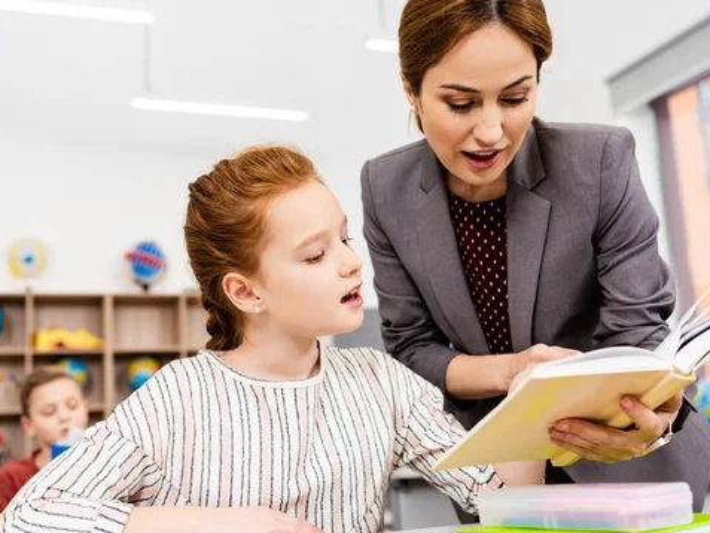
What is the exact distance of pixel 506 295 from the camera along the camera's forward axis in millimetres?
1455

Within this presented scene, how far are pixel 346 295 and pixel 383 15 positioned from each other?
4.97 m

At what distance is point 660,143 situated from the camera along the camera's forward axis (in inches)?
193

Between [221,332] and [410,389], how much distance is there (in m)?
0.28

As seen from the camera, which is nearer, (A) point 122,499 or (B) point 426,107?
(A) point 122,499

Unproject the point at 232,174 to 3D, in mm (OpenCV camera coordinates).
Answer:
(-174, -131, 1295)

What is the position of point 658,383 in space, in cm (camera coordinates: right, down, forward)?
(29, 11, 86)

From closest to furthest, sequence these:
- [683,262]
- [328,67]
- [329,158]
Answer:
[683,262], [328,67], [329,158]

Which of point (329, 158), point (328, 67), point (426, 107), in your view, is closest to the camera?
point (426, 107)

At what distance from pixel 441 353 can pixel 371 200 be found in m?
0.30

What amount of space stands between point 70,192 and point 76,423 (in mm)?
3778

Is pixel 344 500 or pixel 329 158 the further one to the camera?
pixel 329 158

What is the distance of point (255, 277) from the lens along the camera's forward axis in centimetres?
125

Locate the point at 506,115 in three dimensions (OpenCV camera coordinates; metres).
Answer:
(0.21, -0.21, 1.24)

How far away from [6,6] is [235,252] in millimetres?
3233

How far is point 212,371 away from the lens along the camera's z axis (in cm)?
118

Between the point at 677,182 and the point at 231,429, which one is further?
the point at 677,182

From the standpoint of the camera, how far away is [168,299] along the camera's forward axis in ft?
22.1

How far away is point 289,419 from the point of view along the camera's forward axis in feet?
3.83

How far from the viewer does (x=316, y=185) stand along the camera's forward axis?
1.27 meters

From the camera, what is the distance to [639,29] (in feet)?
15.5

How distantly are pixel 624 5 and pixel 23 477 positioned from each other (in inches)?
148

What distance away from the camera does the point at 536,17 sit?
126 centimetres
